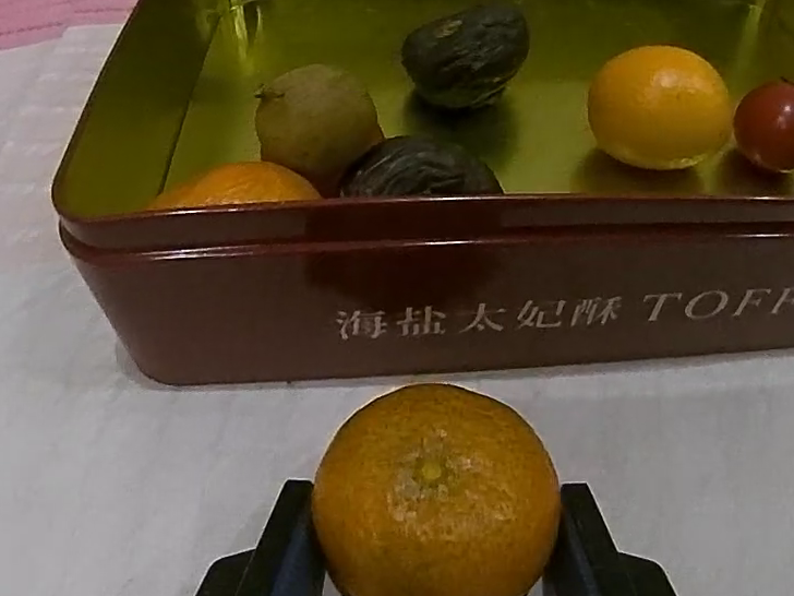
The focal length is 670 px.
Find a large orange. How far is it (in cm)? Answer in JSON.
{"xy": [438, 504], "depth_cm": 9.6}
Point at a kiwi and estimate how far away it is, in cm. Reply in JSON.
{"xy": [317, 120], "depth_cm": 13.0}
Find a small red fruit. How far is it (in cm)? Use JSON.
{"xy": [778, 116], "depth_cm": 17.1}
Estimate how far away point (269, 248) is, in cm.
11.2
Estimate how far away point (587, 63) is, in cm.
21.8
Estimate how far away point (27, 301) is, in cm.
15.8
